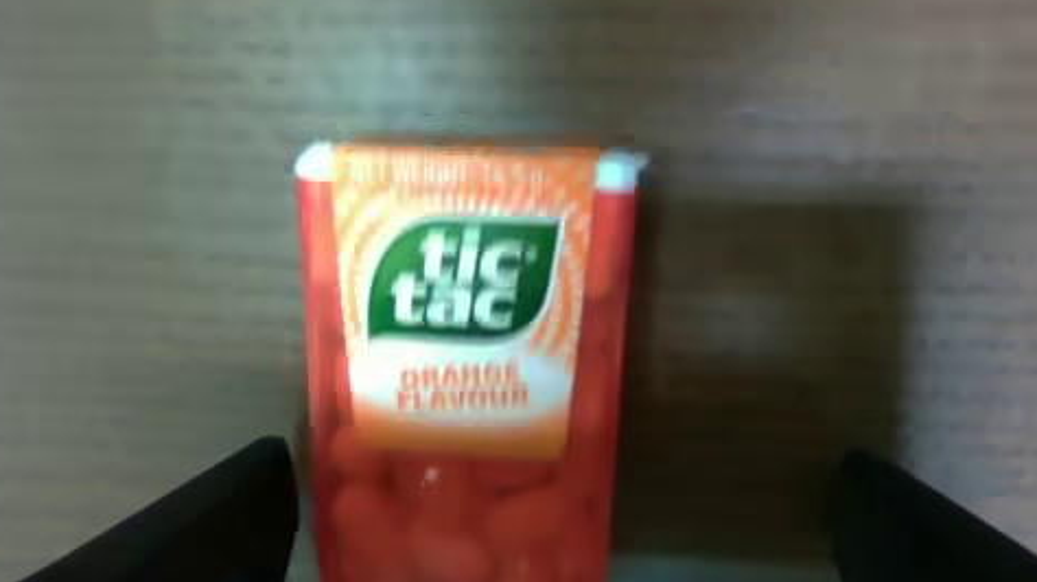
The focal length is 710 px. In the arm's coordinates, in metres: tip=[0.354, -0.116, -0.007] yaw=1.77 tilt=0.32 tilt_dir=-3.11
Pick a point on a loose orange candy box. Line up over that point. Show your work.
Loose orange candy box: pixel (467, 377)
Where the gripper would land: (551, 489)
Gap right in the picture ≈ -0.009 m
Gap up in the picture ≈ 0.021 m
Picture right, in the arm's axes = (cos(yaw), sin(yaw)) = (cos(1.77), sin(1.77)) = (-0.198, 0.980)
Picture up, in the arm's axes = (-sin(yaw), cos(yaw)) = (-0.980, -0.198)
Move = gap right × picture right + gap up × picture up = -0.009 × (-0.198, 0.980) + 0.021 × (-0.980, -0.198) = (-0.019, -0.013) m
Target = tip + move = (0.354, -0.116) + (-0.019, -0.013) = (0.335, -0.129) m
Distance to move = √((-0.019)² + (-0.013)²) = 0.023 m
Lined up before the move (within 0.02 m)? 0.023 ≥ 0.02, so no
